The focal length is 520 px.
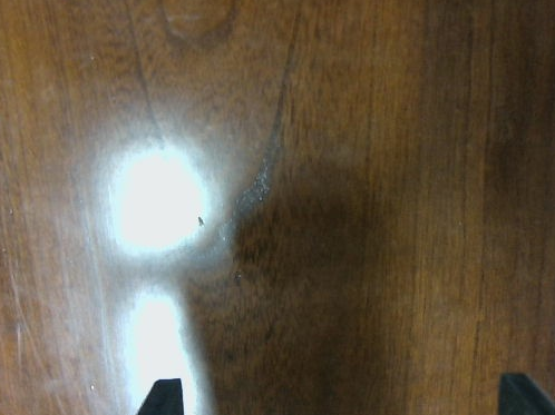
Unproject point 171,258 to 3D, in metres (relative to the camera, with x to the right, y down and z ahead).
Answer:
(-0.046, 0.022, 0.225)

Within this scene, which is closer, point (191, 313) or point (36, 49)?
point (36, 49)

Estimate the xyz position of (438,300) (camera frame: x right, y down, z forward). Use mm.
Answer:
(71, 42, 227)

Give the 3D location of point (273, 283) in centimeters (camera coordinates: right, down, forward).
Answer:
(-0.2, 3.3, 22.6)

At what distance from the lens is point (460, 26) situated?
0.20 meters

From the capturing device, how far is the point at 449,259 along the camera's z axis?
223 millimetres

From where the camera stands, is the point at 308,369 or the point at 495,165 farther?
the point at 308,369

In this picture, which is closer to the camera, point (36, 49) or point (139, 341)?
point (36, 49)

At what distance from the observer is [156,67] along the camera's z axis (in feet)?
0.68

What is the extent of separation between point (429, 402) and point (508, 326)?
0.05 m

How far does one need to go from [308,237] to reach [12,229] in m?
0.12

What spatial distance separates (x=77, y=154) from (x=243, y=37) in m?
0.08

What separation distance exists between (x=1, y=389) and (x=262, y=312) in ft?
0.41

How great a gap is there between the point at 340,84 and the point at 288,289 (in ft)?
0.30

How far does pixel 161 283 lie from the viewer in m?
0.23

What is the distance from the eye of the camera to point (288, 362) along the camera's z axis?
0.23m

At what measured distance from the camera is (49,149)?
215 mm

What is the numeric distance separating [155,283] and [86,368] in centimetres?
5.3

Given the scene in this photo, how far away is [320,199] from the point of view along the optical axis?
0.716ft

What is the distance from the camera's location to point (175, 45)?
0.677 feet

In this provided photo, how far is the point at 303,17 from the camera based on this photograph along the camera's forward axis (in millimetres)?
203
